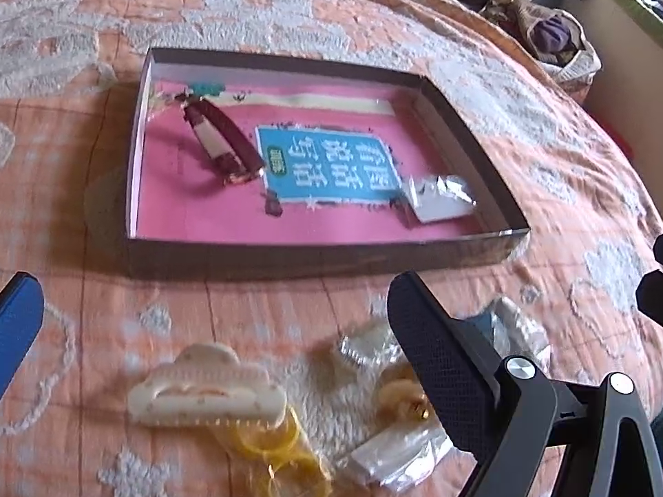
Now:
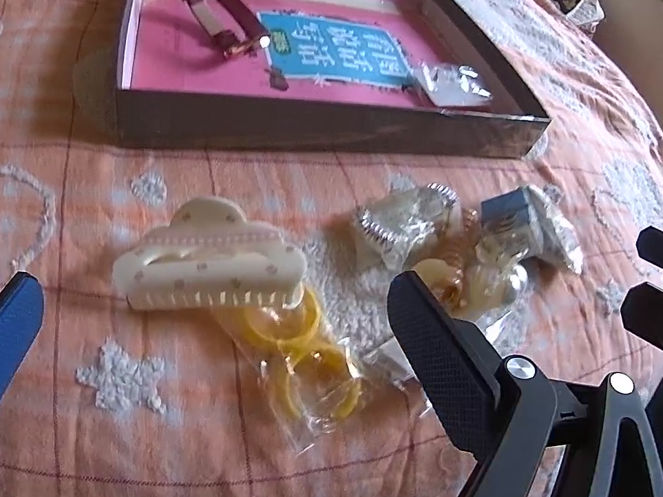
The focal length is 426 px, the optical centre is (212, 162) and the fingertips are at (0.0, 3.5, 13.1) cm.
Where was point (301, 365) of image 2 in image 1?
[281, 470]
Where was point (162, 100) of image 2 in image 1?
[167, 245]
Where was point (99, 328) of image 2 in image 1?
[115, 438]
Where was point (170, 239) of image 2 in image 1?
[174, 373]
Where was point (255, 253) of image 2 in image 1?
[245, 388]
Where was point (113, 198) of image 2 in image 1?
[125, 329]
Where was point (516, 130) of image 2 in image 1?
[494, 243]
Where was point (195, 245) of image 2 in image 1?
[196, 378]
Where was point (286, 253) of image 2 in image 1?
[270, 391]
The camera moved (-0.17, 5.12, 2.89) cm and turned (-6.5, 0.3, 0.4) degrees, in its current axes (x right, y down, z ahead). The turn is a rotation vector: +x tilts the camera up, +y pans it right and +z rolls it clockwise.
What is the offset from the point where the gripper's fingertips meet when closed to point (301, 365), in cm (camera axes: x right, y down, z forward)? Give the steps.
Same point in image 1: (281, 470)
Lens distortion: too large to triangulate
Estimated depth ~ 16.0 cm
Right of the camera ~ 3.7 cm
Down from the camera ~ 8.4 cm
Offset = (right, down, depth) - fingertips = (3.7, 8.4, 16.0) - (0.0, 3.5, 13.1) = (3.7, 4.9, 2.9) cm
Between the fingers? no
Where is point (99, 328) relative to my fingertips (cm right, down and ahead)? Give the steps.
Same point in image 1: (115, 438)
Lens distortion: too large to triangulate
Estimated depth ~ 16.6 cm
Right of the camera ~ -4.8 cm
Down from the camera ~ 7.1 cm
Offset = (right, down, depth) - fingertips = (-4.8, 7.1, 16.6) - (0.0, 3.5, 13.1) = (-4.8, 3.6, 3.5) cm
Between the fingers? no
